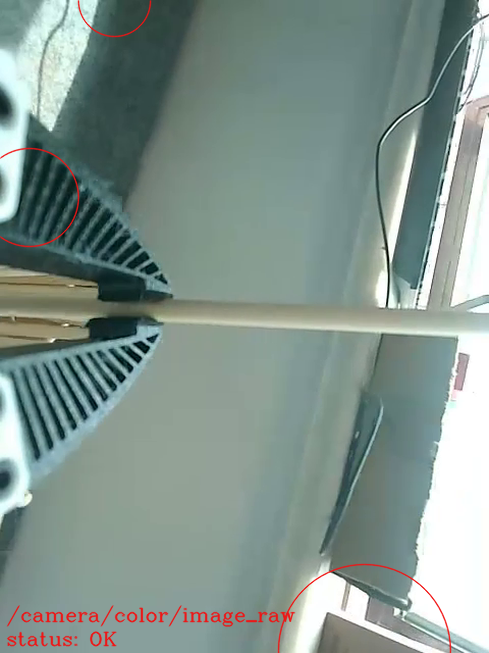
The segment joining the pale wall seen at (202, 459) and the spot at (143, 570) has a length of 9.6 cm.
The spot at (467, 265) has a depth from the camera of 71.3 cm.
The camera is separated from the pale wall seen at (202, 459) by 37.1 cm.
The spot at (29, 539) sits 40.5 cm from the camera.
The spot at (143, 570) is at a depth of 36.1 cm.
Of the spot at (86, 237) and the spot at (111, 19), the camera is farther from the spot at (111, 19).
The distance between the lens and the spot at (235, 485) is 35.4 cm.
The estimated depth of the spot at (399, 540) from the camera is 27.0 cm.
